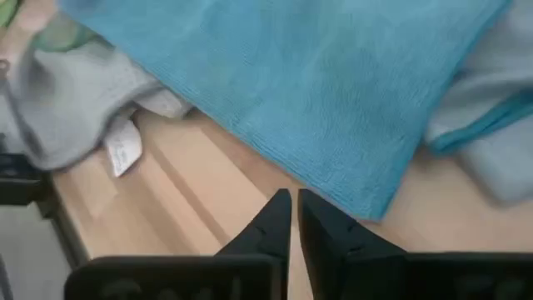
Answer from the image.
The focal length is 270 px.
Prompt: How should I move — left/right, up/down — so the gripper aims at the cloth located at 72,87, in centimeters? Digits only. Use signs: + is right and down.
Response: [-20.2, -2.3]

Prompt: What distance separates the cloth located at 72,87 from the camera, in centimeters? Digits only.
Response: 26.1

